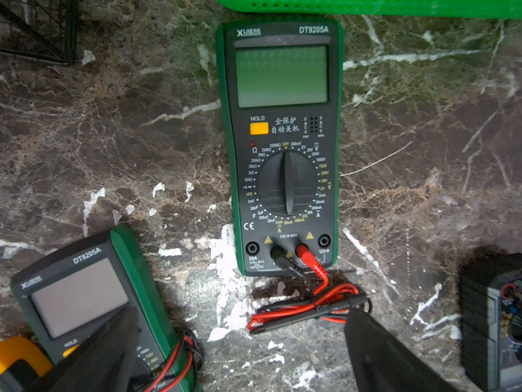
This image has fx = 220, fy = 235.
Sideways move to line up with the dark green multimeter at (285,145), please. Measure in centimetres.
right by 3.1
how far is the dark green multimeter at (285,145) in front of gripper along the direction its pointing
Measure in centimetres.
8.9
